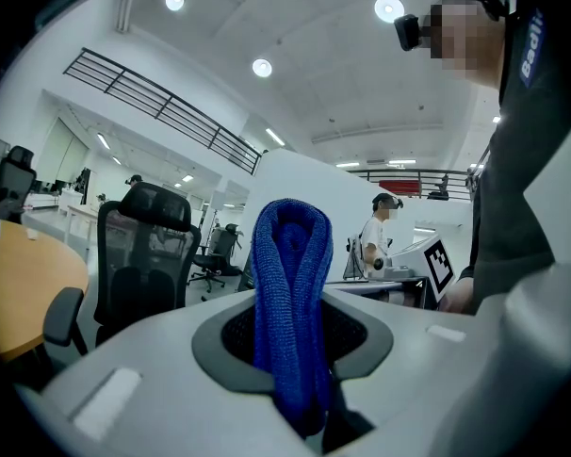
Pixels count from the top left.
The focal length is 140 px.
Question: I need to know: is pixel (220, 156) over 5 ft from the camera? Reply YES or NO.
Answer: YES

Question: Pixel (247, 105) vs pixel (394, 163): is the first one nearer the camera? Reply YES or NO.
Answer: YES

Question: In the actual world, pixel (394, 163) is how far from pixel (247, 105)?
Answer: 20.1 ft

